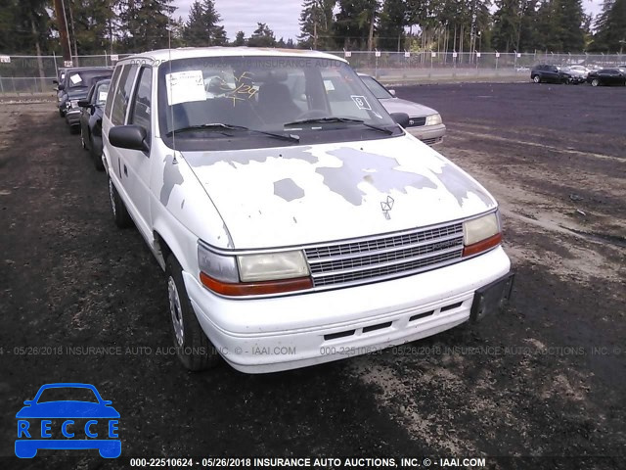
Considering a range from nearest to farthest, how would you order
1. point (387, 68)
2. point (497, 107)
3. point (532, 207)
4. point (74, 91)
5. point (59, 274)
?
point (59, 274), point (532, 207), point (74, 91), point (497, 107), point (387, 68)

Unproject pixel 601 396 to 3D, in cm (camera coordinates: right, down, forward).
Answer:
(170, 95, 289)

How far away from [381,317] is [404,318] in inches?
6.3

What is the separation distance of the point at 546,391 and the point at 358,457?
1282mm

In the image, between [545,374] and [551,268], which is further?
[551,268]

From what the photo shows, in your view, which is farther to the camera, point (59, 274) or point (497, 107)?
point (497, 107)

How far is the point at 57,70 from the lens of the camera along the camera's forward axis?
28.0m

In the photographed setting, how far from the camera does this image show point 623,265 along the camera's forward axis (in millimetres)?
4668

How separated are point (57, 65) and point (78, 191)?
2569cm

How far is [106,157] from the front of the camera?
5801 millimetres

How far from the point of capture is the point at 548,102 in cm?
2262

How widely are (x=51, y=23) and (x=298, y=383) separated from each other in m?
58.5

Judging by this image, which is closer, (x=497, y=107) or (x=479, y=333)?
(x=479, y=333)

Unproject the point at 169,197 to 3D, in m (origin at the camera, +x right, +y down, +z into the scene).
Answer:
(-0.88, -0.23, 3.01)

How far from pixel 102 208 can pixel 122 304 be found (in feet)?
10.2

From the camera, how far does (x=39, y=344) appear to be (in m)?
3.43

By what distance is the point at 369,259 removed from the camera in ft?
8.55

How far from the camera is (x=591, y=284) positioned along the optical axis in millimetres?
4293

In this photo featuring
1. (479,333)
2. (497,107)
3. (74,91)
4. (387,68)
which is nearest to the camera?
(479,333)

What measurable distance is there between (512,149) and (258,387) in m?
9.38

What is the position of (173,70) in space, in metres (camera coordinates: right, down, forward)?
(-1.04, -1.23, 3.65)

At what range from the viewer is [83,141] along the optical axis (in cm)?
1054

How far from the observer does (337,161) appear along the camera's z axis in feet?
10.3
